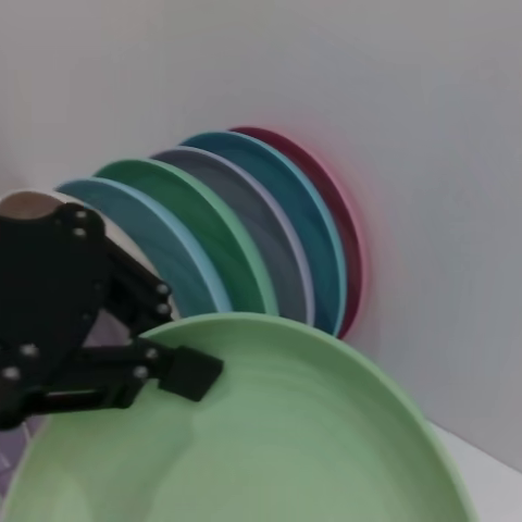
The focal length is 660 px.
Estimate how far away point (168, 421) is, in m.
0.313
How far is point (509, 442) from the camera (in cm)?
46.6
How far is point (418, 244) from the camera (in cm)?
44.3
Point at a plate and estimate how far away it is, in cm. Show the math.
Position in the image: (264, 220)
Endpoints: (188, 147), (313, 301)
Apparent span = sqrt((313 - 188)^2 + (301 - 147)^2) = 198 px
Physical span: about 13.1 cm
Depth = focal length * physical span / apparent span = 660 * 13.1 / 198 = 43.7 cm
